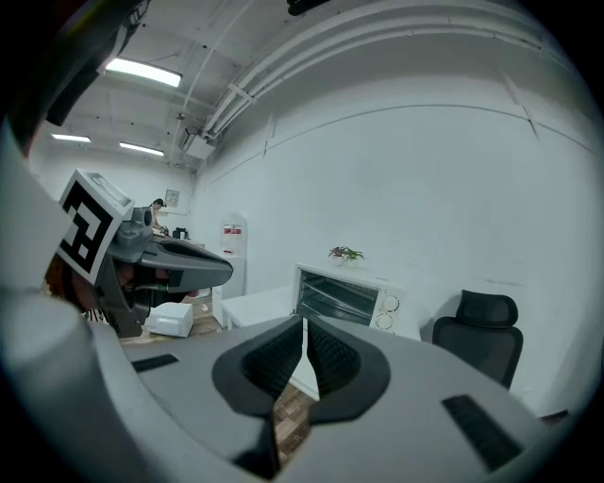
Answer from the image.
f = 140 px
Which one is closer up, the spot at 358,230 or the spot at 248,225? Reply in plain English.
Weighing the spot at 358,230 against the spot at 248,225 for camera distance, the nearer is the spot at 358,230.
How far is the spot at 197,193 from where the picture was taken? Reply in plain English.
The estimated depth of the spot at 197,193 from the camera is 3.54 meters.
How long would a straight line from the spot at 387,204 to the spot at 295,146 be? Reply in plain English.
In the real scene, the spot at 387,204 and the spot at 295,146 are separated by 1.05 meters, point to point.
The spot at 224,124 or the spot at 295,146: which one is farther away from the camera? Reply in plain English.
Of the pair the spot at 224,124 and the spot at 295,146, the one farther out is the spot at 224,124.
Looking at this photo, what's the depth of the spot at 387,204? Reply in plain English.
The estimated depth of the spot at 387,204 from the camera is 0.75 meters.
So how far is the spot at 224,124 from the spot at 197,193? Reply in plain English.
The spot at 224,124 and the spot at 197,193 are 2.68 meters apart.
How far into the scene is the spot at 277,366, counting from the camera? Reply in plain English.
The camera is separated from the spot at 277,366 by 0.07 meters.
